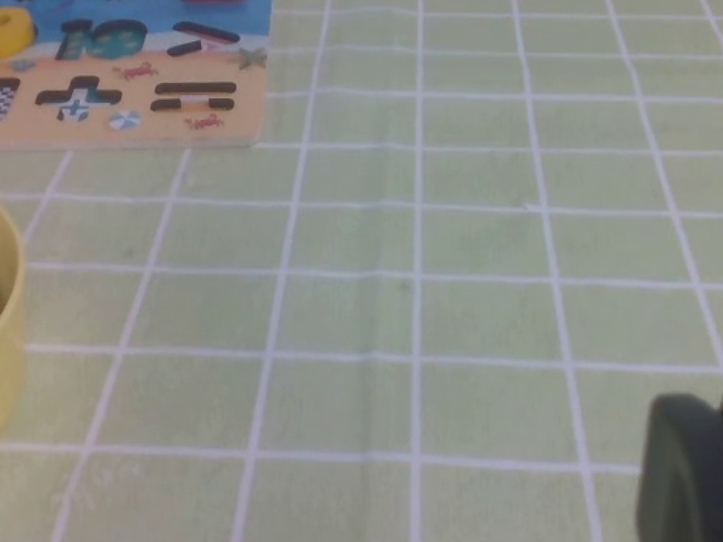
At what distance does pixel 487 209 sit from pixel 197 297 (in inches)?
4.53

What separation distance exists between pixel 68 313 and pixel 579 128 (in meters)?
0.22

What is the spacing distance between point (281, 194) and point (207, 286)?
0.188ft

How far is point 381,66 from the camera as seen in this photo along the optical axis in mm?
436

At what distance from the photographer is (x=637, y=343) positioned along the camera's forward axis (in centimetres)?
30.1

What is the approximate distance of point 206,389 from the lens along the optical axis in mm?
290

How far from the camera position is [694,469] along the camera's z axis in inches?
3.72

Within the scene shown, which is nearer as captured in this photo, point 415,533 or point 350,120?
point 415,533

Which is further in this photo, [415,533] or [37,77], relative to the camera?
[37,77]

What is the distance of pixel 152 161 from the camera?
1.252 ft

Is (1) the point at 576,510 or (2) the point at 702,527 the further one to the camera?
(1) the point at 576,510

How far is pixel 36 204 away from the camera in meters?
0.36

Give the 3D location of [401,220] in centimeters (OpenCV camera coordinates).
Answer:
(1.5, -1.9, 35.1)

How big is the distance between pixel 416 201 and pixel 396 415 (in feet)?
0.35

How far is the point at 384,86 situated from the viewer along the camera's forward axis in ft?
1.39

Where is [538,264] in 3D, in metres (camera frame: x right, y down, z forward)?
(0.063, -0.002, 0.330)

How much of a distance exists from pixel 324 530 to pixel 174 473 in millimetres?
48

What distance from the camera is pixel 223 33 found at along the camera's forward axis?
17.41 inches

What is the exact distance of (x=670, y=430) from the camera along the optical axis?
0.11m

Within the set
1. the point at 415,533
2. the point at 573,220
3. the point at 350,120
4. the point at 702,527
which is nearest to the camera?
the point at 702,527

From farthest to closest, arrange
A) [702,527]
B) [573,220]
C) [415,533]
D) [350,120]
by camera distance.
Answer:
[350,120]
[573,220]
[415,533]
[702,527]

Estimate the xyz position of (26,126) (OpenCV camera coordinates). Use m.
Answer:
(-0.141, -0.061, 0.393)

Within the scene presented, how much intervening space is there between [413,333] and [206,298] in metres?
0.07
